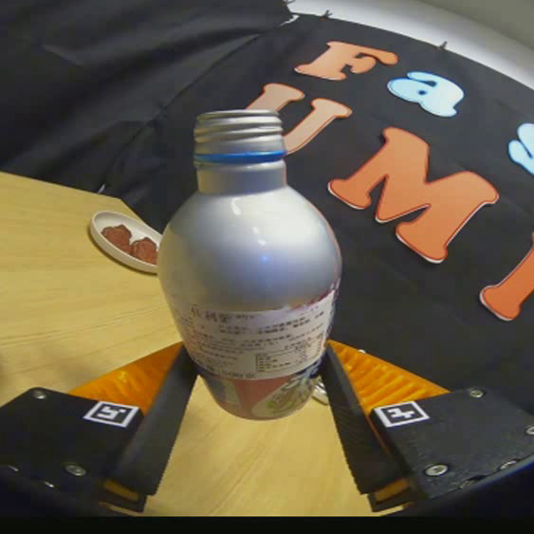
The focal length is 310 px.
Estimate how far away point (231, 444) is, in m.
0.290
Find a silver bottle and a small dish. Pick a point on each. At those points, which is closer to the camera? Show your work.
Silver bottle: pixel (248, 258), depth ≈ 8.7 cm
Small dish: pixel (105, 218), depth ≈ 62.8 cm
Compare the depths: 8.7 < 62.8
Closer to the camera: silver bottle
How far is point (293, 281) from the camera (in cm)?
9.1
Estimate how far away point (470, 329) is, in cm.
63.6
